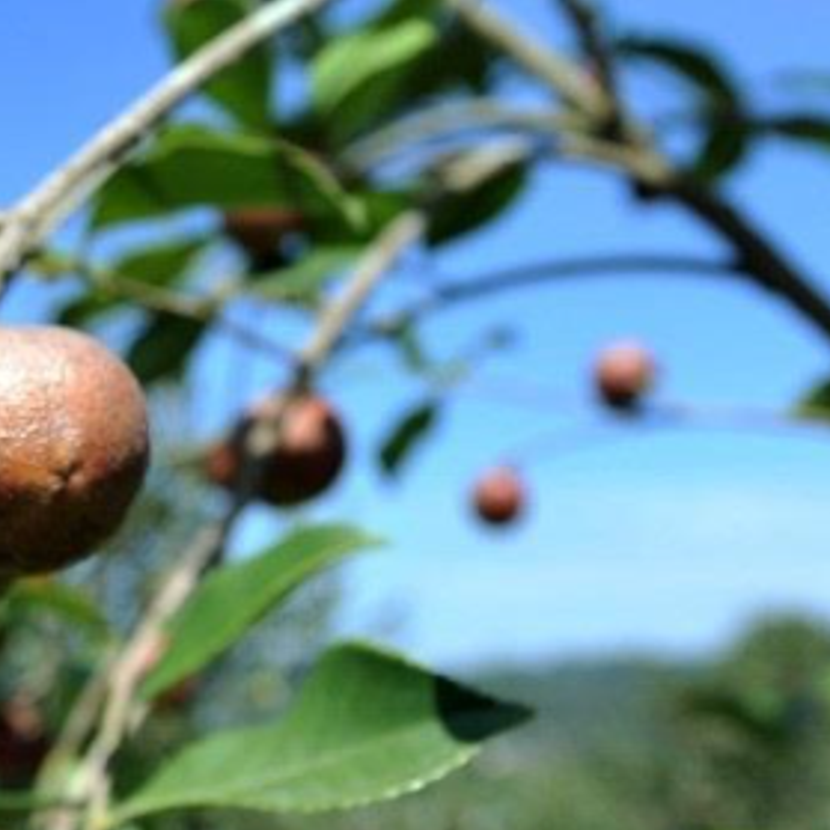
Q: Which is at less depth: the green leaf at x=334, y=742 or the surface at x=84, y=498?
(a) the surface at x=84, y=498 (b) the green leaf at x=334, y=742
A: (a) the surface at x=84, y=498
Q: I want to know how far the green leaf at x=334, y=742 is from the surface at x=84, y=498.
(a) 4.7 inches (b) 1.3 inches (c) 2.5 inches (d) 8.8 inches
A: (c) 2.5 inches
